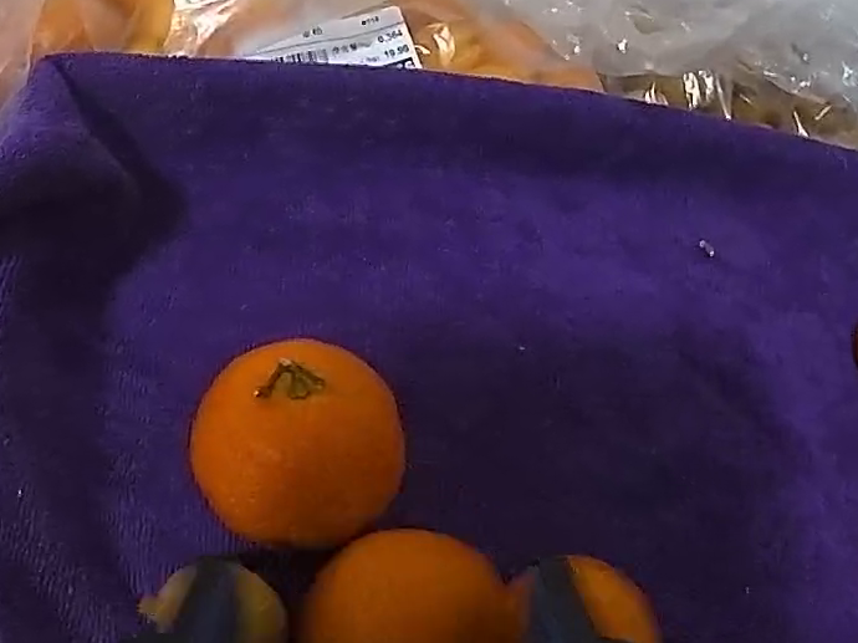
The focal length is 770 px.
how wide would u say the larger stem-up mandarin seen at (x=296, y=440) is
Around 4.1 cm, I'd say.
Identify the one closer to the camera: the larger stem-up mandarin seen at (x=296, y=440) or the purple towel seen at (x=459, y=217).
I'd say the larger stem-up mandarin.
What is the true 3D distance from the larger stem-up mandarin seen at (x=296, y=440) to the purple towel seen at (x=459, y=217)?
Around 11.6 cm.
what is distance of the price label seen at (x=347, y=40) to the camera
That's 22.5 cm.
